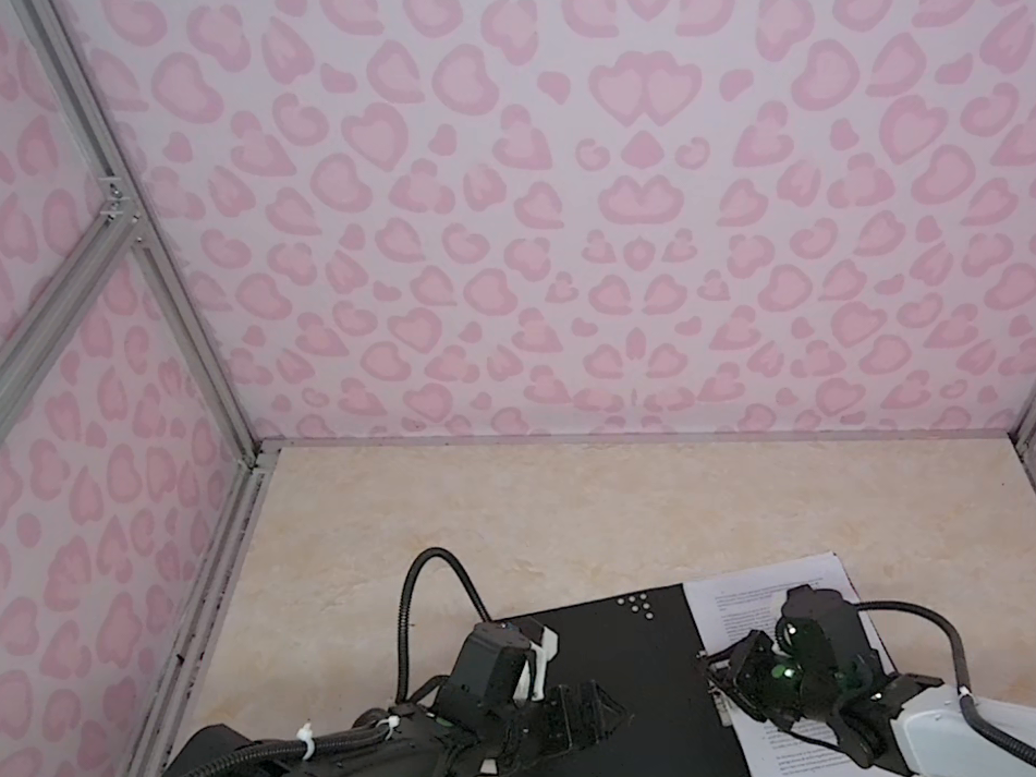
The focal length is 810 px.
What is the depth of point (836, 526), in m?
1.140
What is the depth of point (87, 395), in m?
0.917
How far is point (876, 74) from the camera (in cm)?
88.0
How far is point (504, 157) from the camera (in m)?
0.948
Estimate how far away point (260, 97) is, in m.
0.886
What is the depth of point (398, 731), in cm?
62.9
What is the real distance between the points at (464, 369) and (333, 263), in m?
0.226
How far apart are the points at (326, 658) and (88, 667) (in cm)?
25.2
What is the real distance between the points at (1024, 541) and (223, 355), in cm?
114.4
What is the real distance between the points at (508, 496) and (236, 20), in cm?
64.0
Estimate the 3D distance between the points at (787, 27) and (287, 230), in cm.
62.0
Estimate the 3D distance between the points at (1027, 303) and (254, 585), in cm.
109.7
